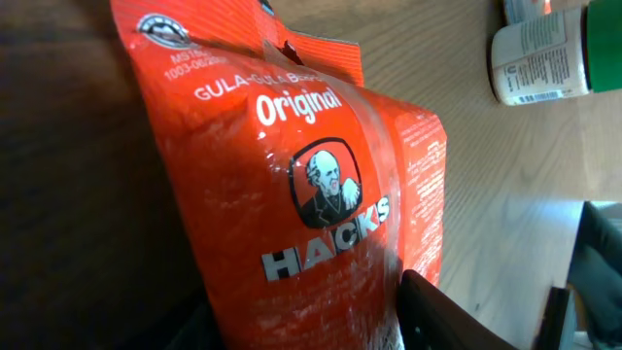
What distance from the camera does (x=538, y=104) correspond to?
0.39m

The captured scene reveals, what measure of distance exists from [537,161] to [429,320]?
40.3 cm

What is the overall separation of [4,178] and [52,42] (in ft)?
0.10

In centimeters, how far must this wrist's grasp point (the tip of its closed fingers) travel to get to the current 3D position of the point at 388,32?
13.4

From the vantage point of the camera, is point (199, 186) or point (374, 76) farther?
point (374, 76)

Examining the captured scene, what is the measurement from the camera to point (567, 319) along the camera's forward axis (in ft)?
1.26

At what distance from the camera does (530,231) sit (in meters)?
0.35

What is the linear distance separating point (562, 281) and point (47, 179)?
0.62 meters

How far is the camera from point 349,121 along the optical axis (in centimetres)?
6.8

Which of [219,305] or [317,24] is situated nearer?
[219,305]

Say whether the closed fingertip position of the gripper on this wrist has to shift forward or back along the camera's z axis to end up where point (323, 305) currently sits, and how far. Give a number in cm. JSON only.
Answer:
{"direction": "back", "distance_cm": 2.9}

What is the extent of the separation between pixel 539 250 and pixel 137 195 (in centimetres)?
45.0

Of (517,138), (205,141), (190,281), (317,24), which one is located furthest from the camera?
(517,138)

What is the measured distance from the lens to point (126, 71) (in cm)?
8.1

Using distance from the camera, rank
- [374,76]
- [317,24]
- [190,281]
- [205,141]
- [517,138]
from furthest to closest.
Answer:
[517,138] → [374,76] → [317,24] → [190,281] → [205,141]

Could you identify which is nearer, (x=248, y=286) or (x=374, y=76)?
(x=248, y=286)

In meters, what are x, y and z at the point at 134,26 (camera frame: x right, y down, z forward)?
(-0.036, -0.030, 0.063)

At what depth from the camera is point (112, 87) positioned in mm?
78

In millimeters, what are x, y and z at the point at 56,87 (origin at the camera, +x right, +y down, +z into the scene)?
(-58, -20, 71)

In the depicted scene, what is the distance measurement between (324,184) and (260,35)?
5.5 centimetres

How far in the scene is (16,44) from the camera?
0.07 meters

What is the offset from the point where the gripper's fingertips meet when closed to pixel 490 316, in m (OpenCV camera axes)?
(0.149, 0.084, 0.165)

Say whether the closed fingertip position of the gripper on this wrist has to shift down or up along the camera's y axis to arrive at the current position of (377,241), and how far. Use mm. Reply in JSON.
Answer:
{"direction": "up", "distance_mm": 18}

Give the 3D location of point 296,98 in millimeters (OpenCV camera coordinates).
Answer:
(-3, -15, 62)

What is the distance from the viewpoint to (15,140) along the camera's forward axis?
0.07m

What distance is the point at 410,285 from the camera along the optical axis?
84mm

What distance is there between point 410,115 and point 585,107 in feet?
2.40
